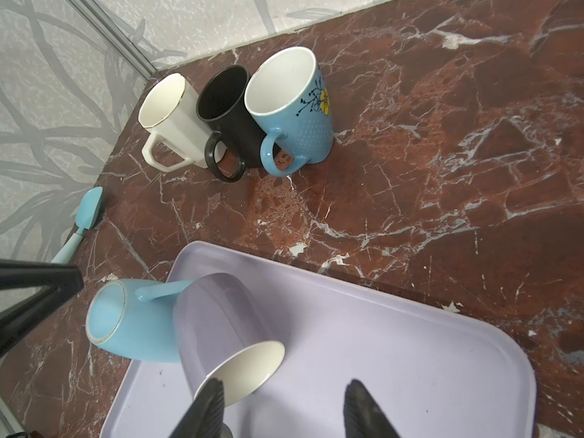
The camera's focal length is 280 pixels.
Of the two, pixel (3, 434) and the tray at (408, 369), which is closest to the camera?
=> The tray at (408, 369).
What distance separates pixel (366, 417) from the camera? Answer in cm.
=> 7.3 centimeters.
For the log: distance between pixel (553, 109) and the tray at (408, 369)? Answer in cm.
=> 25.4 centimeters.
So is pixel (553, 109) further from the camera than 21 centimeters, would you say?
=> Yes.
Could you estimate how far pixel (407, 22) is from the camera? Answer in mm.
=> 394 millimeters.
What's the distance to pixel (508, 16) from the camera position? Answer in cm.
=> 33.1 centimeters.
